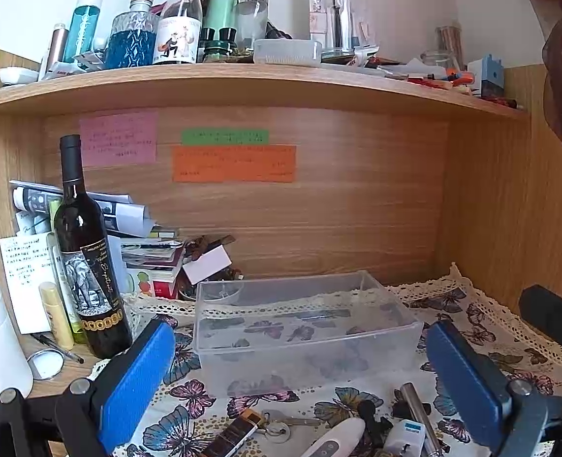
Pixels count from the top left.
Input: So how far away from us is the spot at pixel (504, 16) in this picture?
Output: 33.9 centimetres
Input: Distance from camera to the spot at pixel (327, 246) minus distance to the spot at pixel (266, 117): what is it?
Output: 8.2 centimetres
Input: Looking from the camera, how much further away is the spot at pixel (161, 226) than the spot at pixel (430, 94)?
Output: 19.9 centimetres
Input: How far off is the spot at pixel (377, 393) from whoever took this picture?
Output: 29.7 centimetres
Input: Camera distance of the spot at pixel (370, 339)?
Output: 30.0 centimetres
